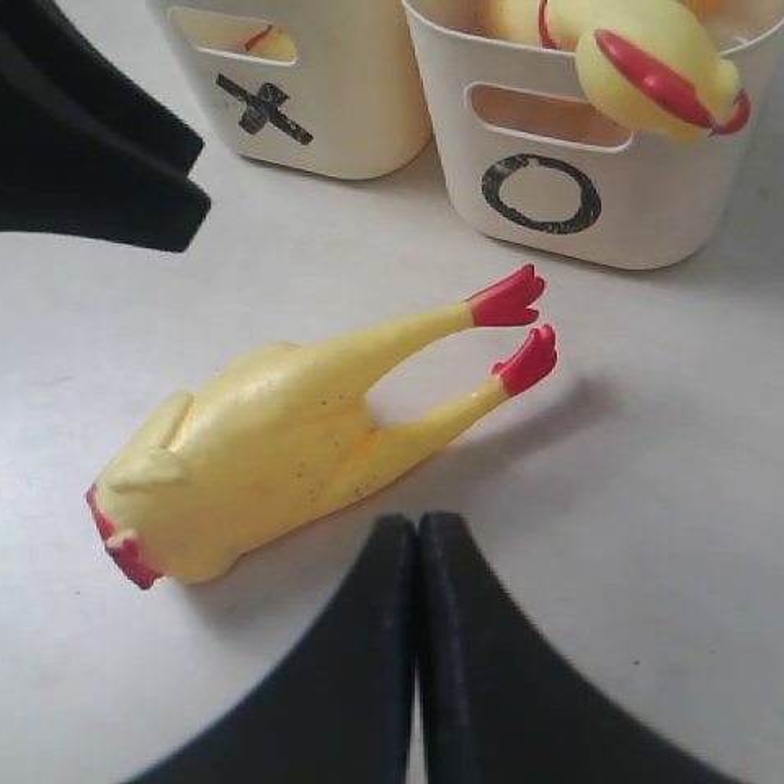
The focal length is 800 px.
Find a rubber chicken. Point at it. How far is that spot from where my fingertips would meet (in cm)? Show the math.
Where the fingertips would meet: at (413, 575), depth ≈ 12.0 cm
Rubber chicken: at (276, 448), depth ≈ 35.5 cm
Forward = object depth - fingertip depth = 35.5 - 12.0 = 23.5 cm
Right of the fingertips ≈ -6.2 cm
Down from the fingertips ≈ 0.7 cm
Total distance = sqrt(forward^2 + right^2 + down^2) = sqrt(23.5^2 + (-6.2)^2 + 0.7^2) = 24.3 cm
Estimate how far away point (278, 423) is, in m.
0.35
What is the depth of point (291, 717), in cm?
6.8
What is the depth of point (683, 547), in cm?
35.6
